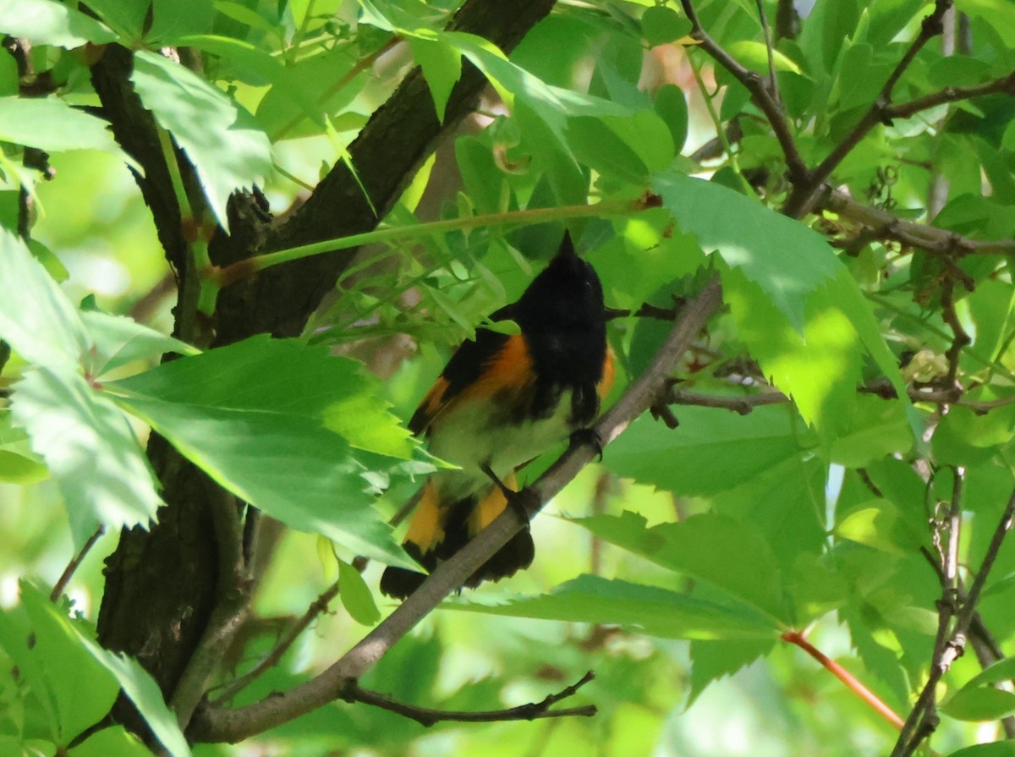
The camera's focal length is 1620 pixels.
From end to end, how long is the green leaf at pixel (634, 609) in inches? Roughly is fine. Number only. 4
Let me know the length of the tree branch at pixel (461, 560). Measure in inches. Roughly is fine. Number only. 8
